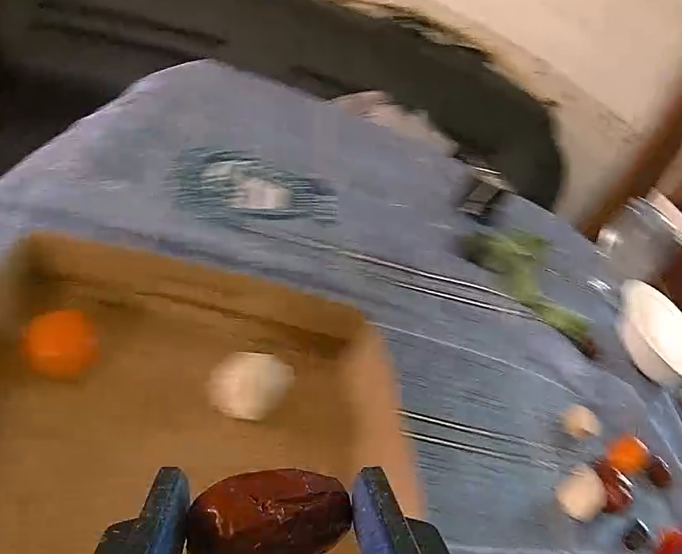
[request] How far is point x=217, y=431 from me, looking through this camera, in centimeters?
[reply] 22.1 cm
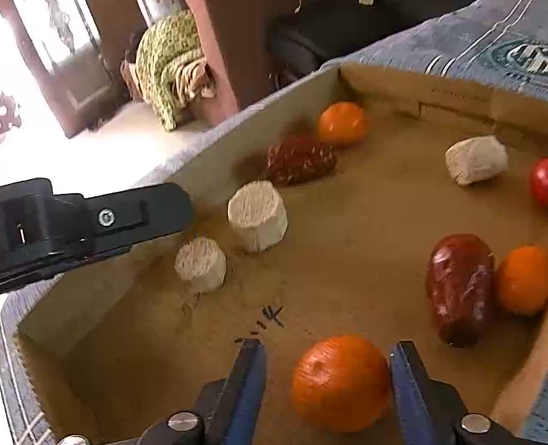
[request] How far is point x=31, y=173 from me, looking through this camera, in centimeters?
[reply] 267.5 cm
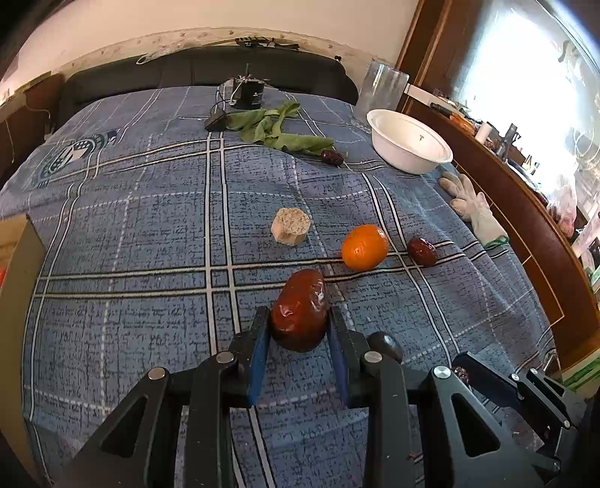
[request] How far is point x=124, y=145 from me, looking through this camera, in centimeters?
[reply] 20.7 cm
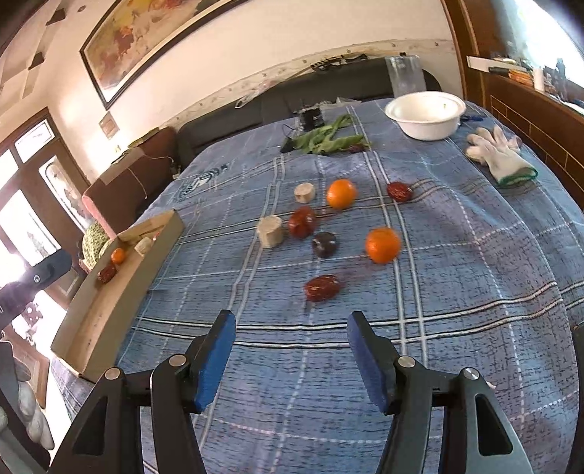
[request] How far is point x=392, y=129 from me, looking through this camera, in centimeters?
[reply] 38.8 cm
